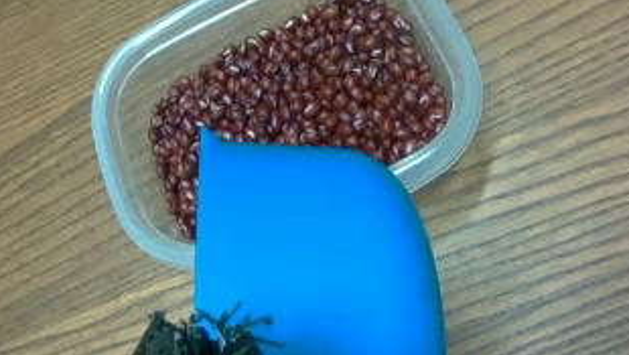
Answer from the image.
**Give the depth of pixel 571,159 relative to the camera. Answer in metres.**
Roughly 0.32m from the viewpoint.

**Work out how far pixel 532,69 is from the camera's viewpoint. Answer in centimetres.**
It's 33cm away.

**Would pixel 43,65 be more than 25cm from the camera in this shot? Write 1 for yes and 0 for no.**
1

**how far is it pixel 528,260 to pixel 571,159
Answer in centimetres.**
That's roughly 5cm.

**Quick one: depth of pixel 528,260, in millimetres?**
Pixel 528,260 sits about 310mm away.

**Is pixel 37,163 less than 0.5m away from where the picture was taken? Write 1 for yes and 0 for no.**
1

